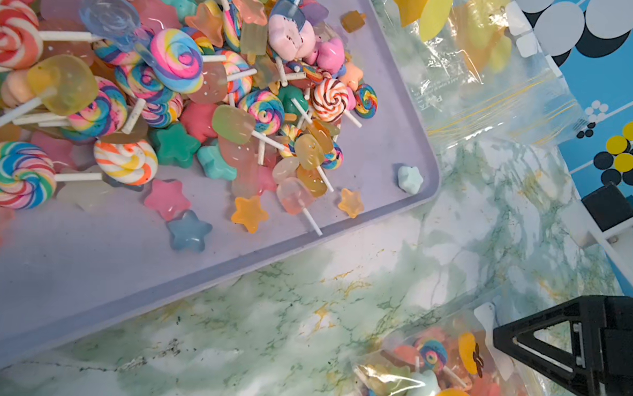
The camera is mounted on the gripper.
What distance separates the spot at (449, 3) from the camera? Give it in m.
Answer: about 0.343 m
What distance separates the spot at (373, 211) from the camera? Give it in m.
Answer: about 0.283 m
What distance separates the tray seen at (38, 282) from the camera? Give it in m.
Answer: about 0.163 m
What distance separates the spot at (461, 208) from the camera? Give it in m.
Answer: about 0.356 m
